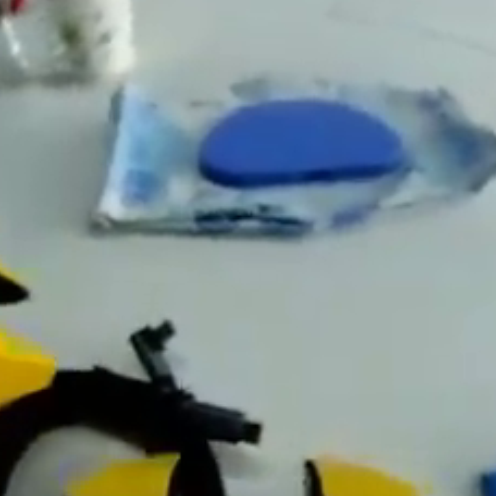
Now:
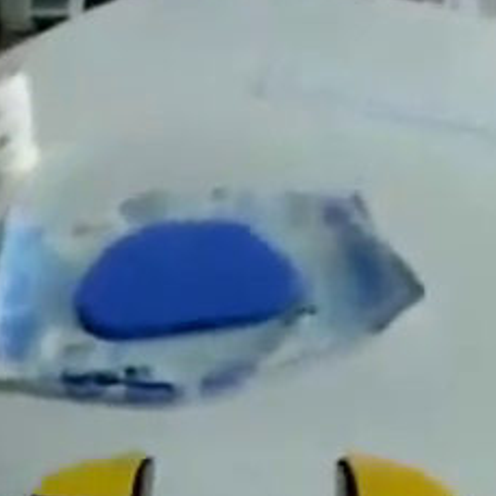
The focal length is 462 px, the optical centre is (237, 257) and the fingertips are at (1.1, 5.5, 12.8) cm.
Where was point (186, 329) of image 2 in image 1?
[308, 178]
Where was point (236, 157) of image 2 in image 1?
[328, 60]
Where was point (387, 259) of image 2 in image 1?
[481, 135]
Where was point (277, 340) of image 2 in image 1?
[393, 187]
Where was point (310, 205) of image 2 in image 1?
[405, 94]
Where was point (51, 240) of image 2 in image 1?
[167, 111]
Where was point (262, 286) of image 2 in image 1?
[373, 147]
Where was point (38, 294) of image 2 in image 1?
[159, 154]
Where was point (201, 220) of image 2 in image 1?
[308, 100]
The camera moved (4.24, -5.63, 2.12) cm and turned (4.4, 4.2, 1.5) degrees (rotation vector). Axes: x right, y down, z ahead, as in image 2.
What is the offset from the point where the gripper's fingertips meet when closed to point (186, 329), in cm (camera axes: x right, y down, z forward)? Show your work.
Match in image 1: (308, 178)
Lens distortion: small
Without the rotation = (308, 178) rotated by (-4.4, -4.2, -1.5) degrees = (272, 213)
Shift in y = 213 - 329 = -116 px
Pixels from centre = 213 - 257 = -44 px
Depth = (focal length * move down - pixels from centre * move ahead) / shift = (462 * (-5.63) - (-44) * 2.12) / (-116) = (-2601.06 - (-93.28)) / (-116) = -2507.78 / (-116) = 21.6 cm
Right of the camera = (x - centre x) * depth / focal length = (186 - 237) * 21.6 / 462 = -2.4 cm
Down from the camera = (y - centre y) * depth / focal length = (329 - 257) * 21.6 / 462 = 3.4 cm
From the fingertips = (right, down, depth) - fingertips = (-2.4, 3.4, 21.6) - (1.1, 5.5, 12.8) = (-3.5, -2.1, 8.8) cm
Is that point where the fingertips would close? no
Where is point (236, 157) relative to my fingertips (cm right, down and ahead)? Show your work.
Match in image 1: (328, 60)
Lens distortion: too large to triangulate
Depth by eye ~ 33.2 cm
Right of the camera = (x - centre x) * depth / focal length = (236 - 237) * 33.2 / 462 = -0.1 cm
Down from the camera = (y - centre y) * depth / focal length = (157 - 257) * 33.2 / 462 = -7.2 cm
From the fingertips = (right, down, depth) - fingertips = (-0.1, -7.2, 33.2) - (1.1, 5.5, 12.8) = (-1.2, -12.7, 20.4) cm
Is that point where the fingertips would close? no
